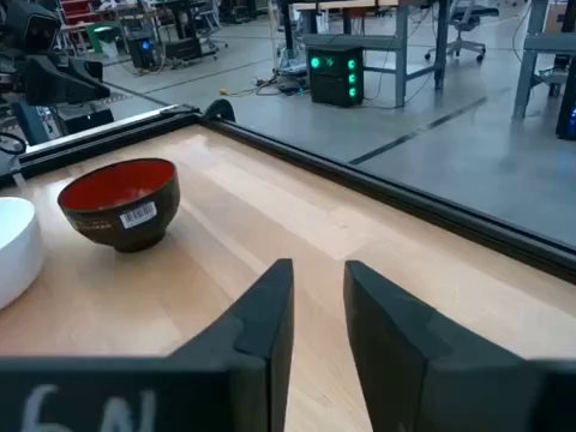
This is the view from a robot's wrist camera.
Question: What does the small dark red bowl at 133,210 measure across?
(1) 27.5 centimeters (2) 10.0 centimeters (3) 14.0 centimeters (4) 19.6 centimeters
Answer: 2

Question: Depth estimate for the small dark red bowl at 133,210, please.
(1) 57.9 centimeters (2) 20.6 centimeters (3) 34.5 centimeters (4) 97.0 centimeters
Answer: 3

